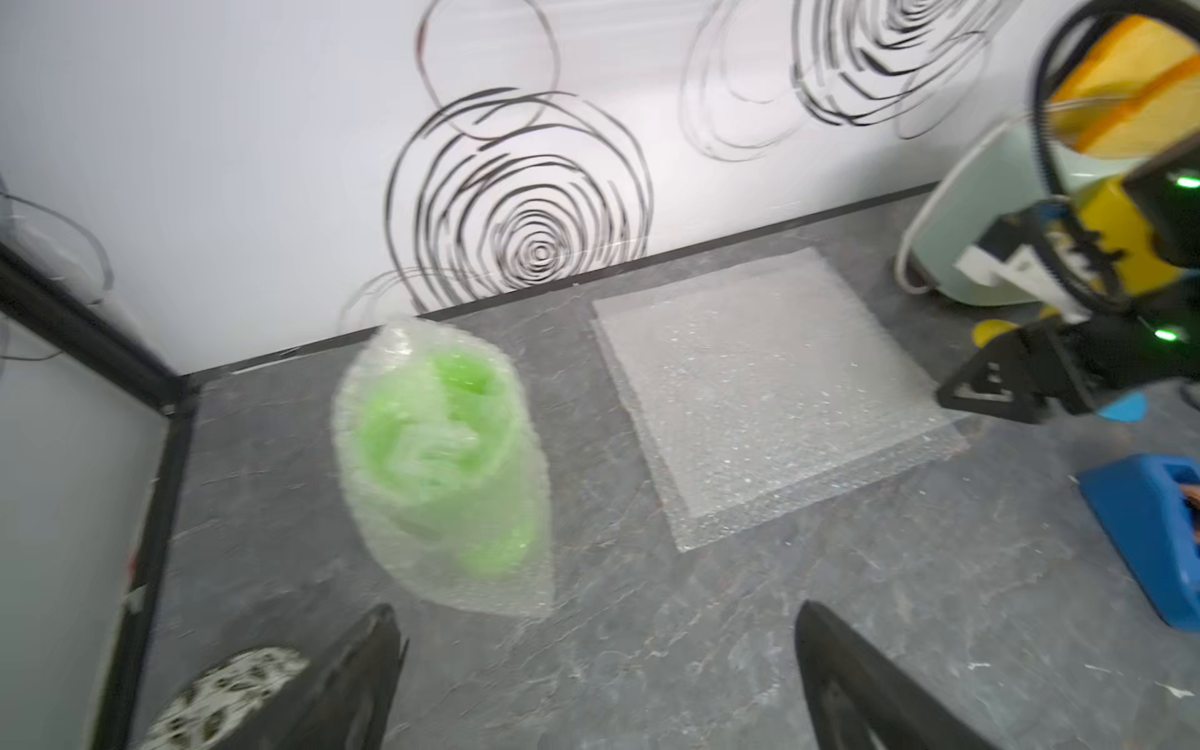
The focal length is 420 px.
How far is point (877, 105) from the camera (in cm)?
53.1
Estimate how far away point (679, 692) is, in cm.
29.3
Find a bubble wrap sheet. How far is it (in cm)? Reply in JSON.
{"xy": [781, 404], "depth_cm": 41.3}
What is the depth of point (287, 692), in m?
0.07
